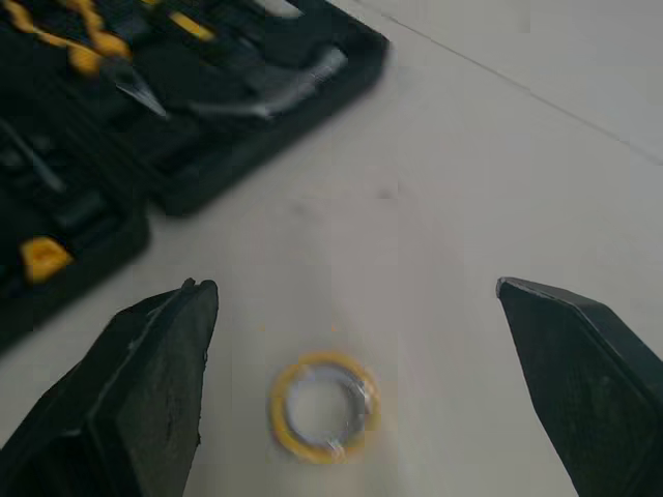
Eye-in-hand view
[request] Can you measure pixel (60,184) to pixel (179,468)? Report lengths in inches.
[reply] approx. 7.9 in
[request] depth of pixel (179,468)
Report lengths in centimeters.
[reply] approx. 7.1 cm
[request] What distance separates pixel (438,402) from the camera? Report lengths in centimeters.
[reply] approx. 17.9 cm
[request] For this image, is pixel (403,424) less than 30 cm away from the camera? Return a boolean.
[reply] true
